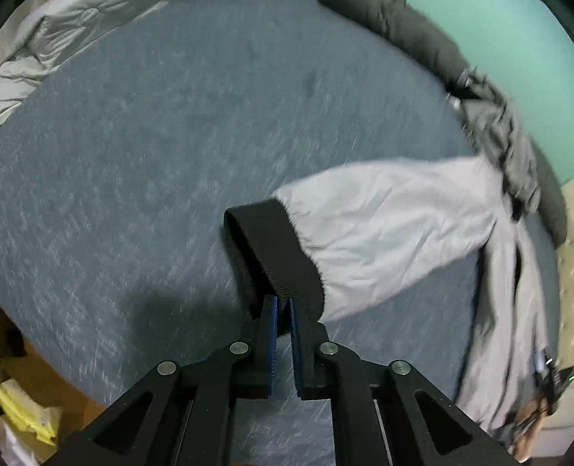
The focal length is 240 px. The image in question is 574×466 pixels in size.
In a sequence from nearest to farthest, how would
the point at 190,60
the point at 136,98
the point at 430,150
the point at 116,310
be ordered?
the point at 116,310 → the point at 136,98 → the point at 190,60 → the point at 430,150

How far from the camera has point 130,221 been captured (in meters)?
0.15

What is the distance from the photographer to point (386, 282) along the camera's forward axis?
0.673ft

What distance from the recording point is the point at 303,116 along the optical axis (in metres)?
0.26

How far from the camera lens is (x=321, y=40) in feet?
1.25

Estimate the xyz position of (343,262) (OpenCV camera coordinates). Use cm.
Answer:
(4.7, 2.5, 19.2)

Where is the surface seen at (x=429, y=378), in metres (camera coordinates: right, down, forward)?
(0.179, 0.178, 0.210)

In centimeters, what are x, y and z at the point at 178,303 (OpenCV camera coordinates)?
(-7.8, 5.1, 15.1)

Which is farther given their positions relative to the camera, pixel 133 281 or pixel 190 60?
pixel 190 60

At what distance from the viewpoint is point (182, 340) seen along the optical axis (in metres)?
0.14

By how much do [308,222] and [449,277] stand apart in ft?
0.78

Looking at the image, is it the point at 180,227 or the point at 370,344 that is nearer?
the point at 180,227

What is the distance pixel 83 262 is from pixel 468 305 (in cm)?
47.7

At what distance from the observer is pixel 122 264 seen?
5.58 inches

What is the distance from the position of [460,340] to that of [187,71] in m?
0.52

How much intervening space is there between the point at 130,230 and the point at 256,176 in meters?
0.12

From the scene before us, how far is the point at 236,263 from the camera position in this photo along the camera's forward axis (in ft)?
0.57

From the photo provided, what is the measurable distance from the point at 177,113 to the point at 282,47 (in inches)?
10.05

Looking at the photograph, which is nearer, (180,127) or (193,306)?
(193,306)

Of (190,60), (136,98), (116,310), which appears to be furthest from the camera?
(190,60)

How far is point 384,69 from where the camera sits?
0.43 meters

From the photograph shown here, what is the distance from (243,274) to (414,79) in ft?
2.29

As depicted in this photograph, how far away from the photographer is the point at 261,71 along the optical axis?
26.6cm
